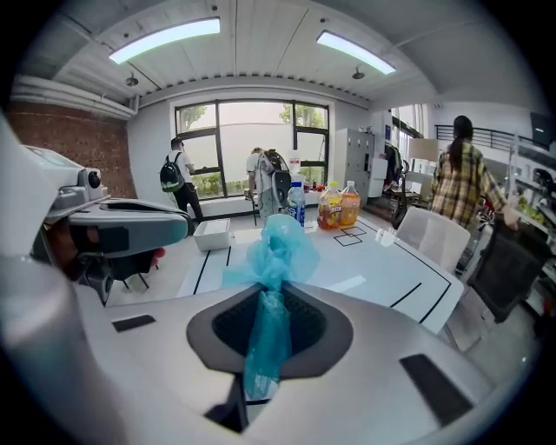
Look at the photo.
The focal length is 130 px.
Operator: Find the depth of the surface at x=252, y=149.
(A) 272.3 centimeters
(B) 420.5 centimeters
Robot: A
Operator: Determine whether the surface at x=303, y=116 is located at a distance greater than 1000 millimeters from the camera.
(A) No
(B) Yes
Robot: B
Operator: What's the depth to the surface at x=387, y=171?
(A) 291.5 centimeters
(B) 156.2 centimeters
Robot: A
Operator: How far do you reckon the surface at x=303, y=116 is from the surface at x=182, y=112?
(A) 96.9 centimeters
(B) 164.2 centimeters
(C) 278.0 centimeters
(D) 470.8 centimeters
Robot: C
